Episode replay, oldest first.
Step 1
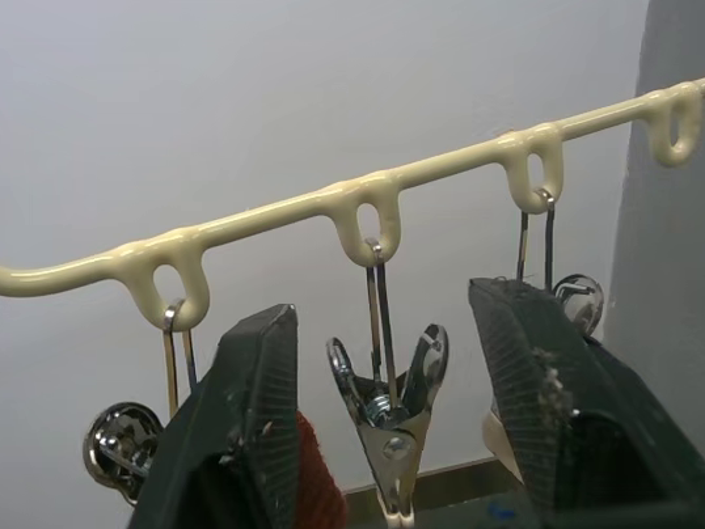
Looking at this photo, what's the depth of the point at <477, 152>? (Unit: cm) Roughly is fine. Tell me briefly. Around 17 centimeters.
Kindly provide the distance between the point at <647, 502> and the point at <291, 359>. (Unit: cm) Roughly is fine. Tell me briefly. About 6 centimeters.
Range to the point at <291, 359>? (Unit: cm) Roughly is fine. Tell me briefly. 9 centimeters from the camera.
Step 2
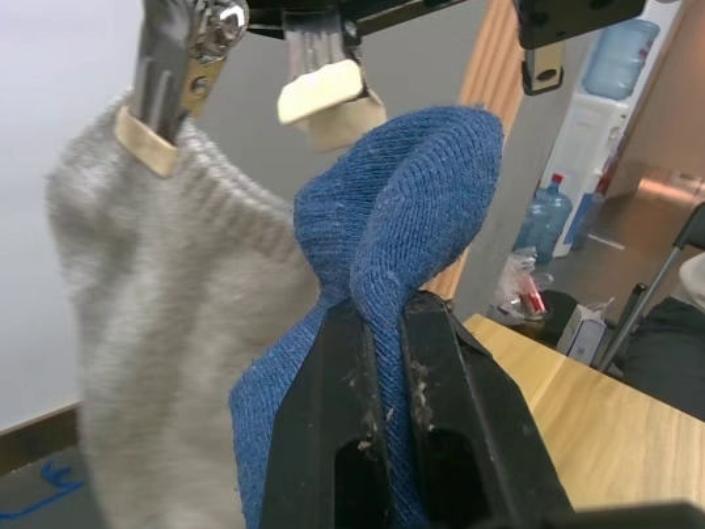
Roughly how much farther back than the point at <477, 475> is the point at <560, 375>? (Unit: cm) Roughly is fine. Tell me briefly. Close to 38 centimeters.
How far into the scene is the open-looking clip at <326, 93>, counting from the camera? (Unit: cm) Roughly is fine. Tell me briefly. Estimated at 14 centimeters.
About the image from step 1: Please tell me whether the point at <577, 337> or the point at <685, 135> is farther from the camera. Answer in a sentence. The point at <685, 135> is further away.
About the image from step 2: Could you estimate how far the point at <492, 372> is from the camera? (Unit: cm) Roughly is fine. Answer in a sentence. The depth is 7 centimeters.
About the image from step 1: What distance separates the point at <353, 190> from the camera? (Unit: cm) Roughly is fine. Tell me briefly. Depth: 16 centimeters.
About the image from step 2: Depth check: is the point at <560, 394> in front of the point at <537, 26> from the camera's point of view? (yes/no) No
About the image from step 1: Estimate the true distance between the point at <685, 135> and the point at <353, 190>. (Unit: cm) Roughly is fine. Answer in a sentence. I'd say 12 centimeters.
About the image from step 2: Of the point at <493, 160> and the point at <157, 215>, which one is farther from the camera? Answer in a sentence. It's the point at <157, 215>.
